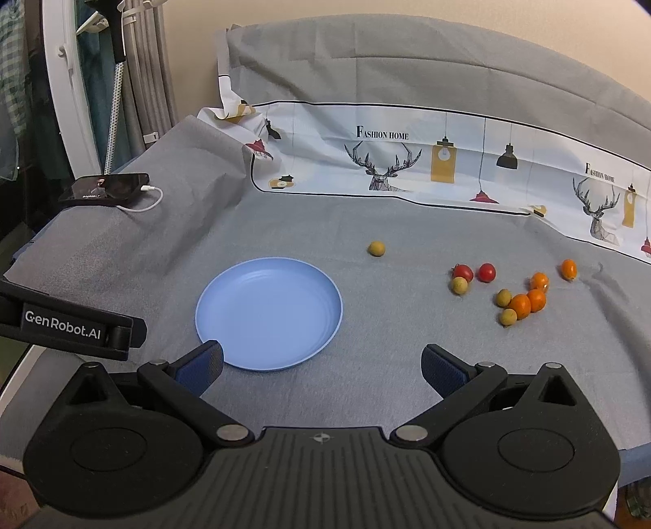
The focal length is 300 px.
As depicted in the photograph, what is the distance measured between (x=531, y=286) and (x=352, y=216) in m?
0.364

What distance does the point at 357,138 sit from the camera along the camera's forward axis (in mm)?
679

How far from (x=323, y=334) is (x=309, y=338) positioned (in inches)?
0.73

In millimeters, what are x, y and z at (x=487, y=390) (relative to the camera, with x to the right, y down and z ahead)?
(45, 32, 72)

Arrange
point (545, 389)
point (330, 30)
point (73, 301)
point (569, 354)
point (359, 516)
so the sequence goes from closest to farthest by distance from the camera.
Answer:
point (359, 516), point (545, 389), point (73, 301), point (569, 354), point (330, 30)

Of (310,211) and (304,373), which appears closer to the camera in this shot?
(304,373)

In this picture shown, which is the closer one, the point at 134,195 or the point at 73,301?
the point at 73,301

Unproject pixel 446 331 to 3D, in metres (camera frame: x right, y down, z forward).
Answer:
(0.168, 0.078, 0.387)

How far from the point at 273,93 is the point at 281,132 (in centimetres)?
10.8

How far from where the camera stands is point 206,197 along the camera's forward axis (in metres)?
0.497

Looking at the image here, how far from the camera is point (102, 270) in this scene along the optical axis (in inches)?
12.46

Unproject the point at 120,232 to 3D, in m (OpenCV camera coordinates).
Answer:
(-0.277, -0.056, 0.346)

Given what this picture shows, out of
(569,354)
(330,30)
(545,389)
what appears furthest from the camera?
(330,30)

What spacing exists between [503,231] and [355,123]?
1.360 feet

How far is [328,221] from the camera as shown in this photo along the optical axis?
22.95 inches

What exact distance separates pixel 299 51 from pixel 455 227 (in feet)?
1.814

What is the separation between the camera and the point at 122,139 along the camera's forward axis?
2.427 feet

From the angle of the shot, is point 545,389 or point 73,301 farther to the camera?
point 73,301

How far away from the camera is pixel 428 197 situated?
0.637m

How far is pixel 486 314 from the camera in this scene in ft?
1.329

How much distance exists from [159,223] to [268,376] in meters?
0.277

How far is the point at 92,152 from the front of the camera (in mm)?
806

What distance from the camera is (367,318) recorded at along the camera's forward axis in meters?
0.410
